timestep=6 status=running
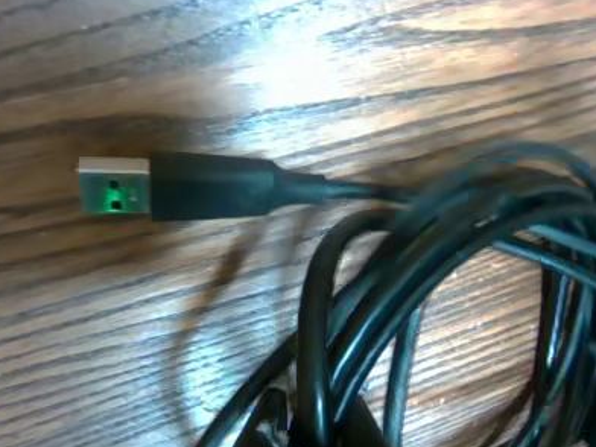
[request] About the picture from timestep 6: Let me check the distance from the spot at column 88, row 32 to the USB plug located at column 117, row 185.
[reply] 2.9 centimeters
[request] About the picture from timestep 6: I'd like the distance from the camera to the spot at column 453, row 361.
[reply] 14.6 centimeters
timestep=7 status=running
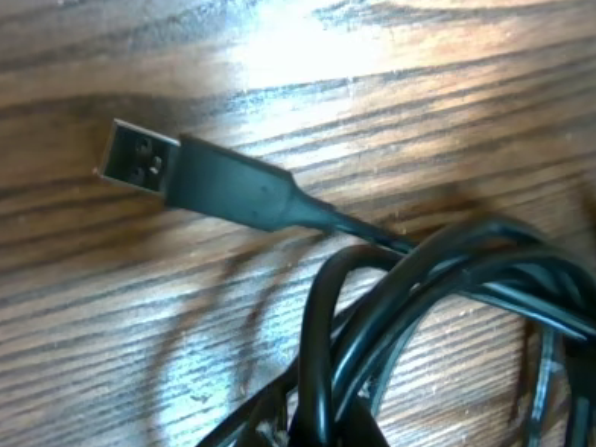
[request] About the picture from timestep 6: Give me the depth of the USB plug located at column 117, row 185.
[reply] 10.1 centimeters
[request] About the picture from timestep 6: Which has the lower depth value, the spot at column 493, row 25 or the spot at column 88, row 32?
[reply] The spot at column 88, row 32
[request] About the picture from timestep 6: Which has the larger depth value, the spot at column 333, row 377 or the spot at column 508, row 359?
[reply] The spot at column 508, row 359
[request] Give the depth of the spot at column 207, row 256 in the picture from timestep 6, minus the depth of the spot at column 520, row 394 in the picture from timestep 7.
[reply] -4.6 centimeters
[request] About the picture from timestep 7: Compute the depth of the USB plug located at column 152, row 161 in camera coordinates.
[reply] 10.5 centimeters
